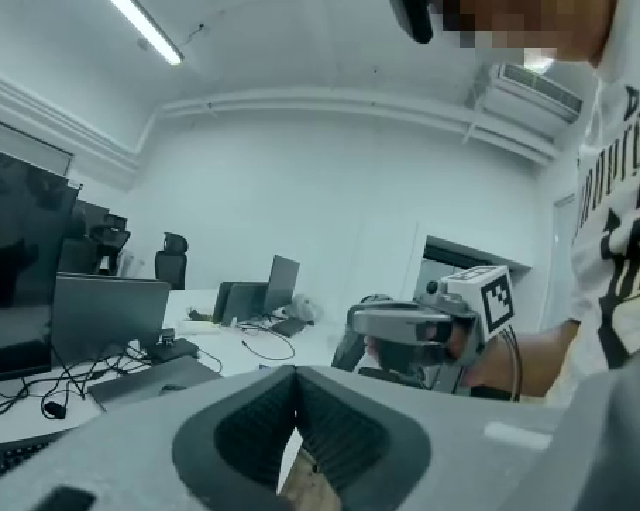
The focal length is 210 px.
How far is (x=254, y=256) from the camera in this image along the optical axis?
215.4cm

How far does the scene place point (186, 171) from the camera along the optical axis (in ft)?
8.14

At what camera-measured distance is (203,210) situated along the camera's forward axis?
91.89 inches

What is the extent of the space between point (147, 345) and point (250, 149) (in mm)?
2426

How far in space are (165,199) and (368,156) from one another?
2.67m

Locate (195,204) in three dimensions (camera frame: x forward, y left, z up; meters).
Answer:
(2.368, 1.547, 0.655)

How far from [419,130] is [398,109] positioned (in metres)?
0.42

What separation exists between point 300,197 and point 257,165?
70.1cm

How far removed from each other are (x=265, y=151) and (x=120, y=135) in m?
2.16

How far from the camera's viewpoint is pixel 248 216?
2.23 metres

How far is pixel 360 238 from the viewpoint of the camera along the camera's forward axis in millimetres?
2022

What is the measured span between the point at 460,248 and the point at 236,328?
82.57 inches

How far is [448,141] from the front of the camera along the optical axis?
2.03 metres

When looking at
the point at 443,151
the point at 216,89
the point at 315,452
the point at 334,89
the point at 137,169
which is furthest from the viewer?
the point at 137,169

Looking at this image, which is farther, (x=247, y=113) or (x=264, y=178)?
(x=247, y=113)

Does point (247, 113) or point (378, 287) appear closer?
point (378, 287)

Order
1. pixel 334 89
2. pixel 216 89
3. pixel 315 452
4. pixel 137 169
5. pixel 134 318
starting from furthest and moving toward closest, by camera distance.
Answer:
pixel 137 169
pixel 216 89
pixel 334 89
pixel 134 318
pixel 315 452

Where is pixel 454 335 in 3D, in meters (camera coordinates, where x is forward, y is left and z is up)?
(0.200, -0.143, -0.082)

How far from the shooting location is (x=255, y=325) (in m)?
1.25

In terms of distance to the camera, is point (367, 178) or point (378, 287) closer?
point (378, 287)

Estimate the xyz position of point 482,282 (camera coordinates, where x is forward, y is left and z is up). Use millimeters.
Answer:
(197, -170, -26)

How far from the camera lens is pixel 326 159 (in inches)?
86.25

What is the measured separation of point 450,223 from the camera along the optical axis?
191.4 cm
